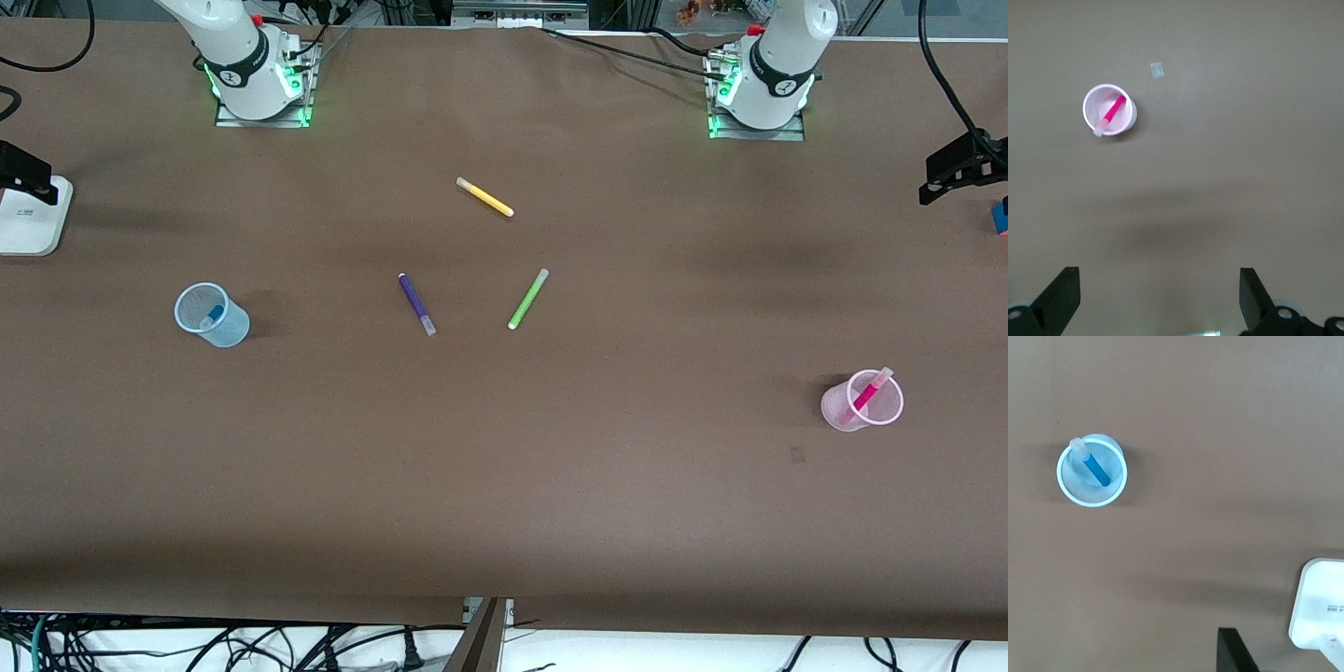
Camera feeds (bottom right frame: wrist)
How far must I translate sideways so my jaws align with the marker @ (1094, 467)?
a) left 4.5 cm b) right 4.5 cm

a

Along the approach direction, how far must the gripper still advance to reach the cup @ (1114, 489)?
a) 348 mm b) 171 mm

a

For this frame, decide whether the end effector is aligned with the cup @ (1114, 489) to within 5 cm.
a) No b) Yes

b

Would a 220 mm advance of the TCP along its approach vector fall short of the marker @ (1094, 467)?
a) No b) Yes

b

